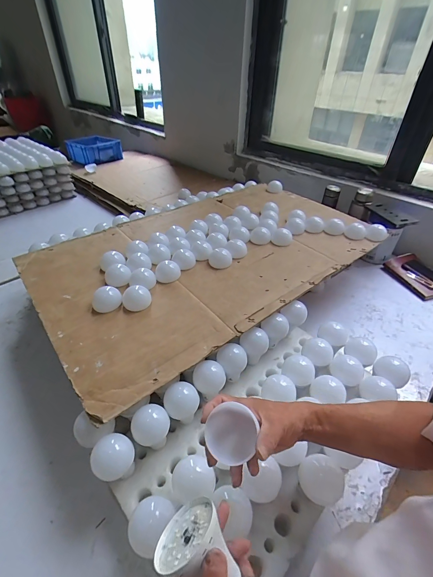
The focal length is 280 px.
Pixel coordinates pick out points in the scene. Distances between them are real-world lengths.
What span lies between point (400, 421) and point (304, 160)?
125.2cm

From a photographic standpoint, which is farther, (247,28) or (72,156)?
(72,156)

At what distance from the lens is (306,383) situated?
1.856 ft

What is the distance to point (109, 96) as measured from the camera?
2244 millimetres

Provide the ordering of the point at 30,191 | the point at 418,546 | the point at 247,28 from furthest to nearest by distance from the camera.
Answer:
the point at 30,191
the point at 247,28
the point at 418,546

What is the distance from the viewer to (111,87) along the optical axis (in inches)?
87.00

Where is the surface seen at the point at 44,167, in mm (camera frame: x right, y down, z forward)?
(-881, -620, 1459)

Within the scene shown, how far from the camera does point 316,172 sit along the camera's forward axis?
1297 mm

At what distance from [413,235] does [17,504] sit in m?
1.407

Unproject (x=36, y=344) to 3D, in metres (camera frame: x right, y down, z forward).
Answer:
(-0.514, 0.161, 0.812)

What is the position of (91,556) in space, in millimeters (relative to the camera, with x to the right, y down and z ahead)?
(-209, 446, 474)

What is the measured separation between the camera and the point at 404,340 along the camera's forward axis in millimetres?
852

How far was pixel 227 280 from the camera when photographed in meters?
0.754

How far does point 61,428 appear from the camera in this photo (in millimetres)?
633

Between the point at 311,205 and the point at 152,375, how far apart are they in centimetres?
90.5

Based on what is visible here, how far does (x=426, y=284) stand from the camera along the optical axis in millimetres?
1028

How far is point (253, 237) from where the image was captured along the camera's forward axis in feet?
2.947

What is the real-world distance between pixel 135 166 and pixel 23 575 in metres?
1.803

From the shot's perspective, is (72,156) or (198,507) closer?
(198,507)

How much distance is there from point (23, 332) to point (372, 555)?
935 mm

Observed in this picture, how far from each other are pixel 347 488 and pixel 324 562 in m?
0.257

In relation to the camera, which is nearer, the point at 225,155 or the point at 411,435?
the point at 411,435

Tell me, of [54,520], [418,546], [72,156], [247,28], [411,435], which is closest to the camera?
[418,546]
